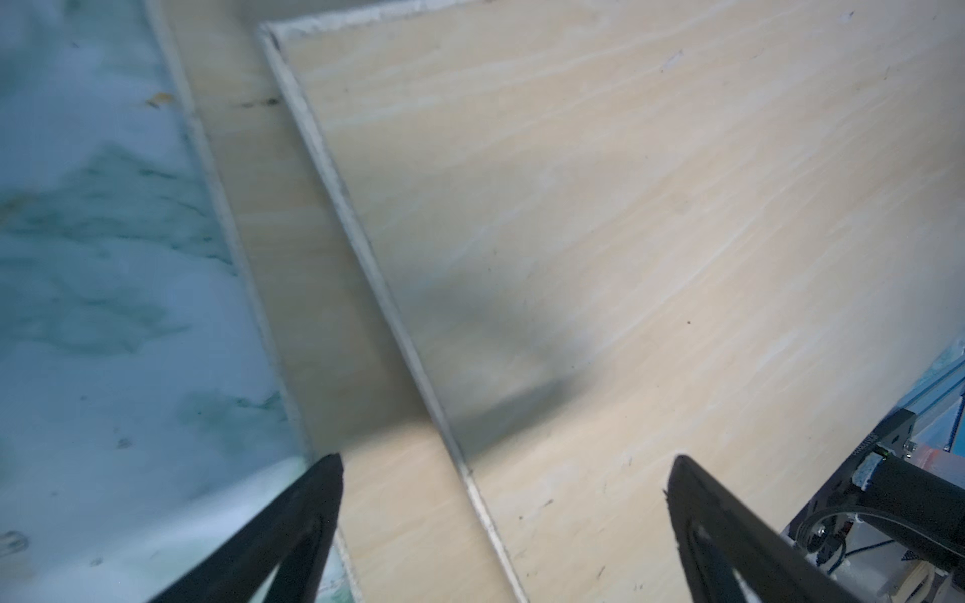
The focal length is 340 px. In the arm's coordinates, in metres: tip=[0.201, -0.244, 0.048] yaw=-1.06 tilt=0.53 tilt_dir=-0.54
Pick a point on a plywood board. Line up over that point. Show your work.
Plywood board: pixel (648, 197)
Going straight down, the gripper lands at: (476, 440)
Gap right in the image ≈ 0.062 m
Gap up in the image ≈ 0.072 m
Image right, in the arm's axes = (cos(yaw), sin(yaw)) = (cos(-1.06), sin(-1.06)) = (0.489, -0.872)
Image up, in the arm's axes = (-sin(yaw), cos(yaw)) = (0.872, 0.489)
Move = gap right × image right + gap up × image up = 0.062 × (0.489, -0.872) + 0.072 × (0.872, 0.489) = (0.093, -0.019) m
New position = tip + move = (0.201, -0.244) + (0.093, -0.019) = (0.294, -0.263) m
Length of the move = √(0.093² + (-0.019)²) = 0.095 m
Already lined up (within 0.02 m)? 0.095 ≥ 0.02, so no
